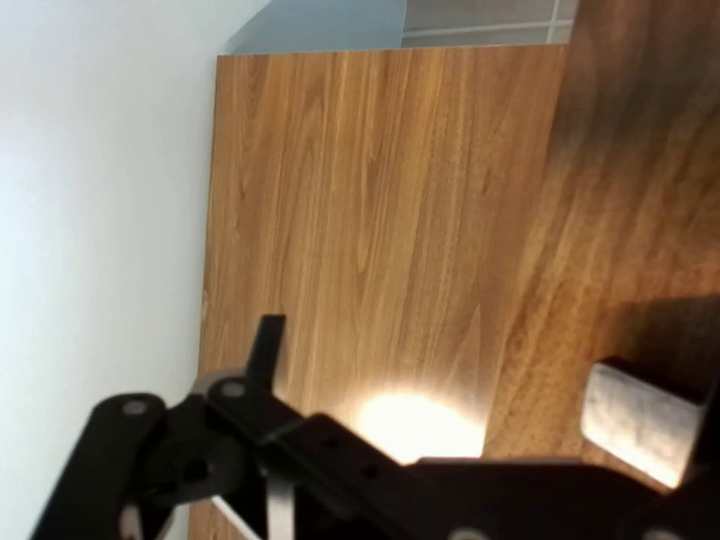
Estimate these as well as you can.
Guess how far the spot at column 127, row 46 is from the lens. It's about 683 mm away.
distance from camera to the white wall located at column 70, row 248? I'd say 711 mm.
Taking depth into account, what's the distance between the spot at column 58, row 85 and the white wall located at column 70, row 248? The distance is about 207 mm.
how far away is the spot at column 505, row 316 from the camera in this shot I'd say 415 mm.
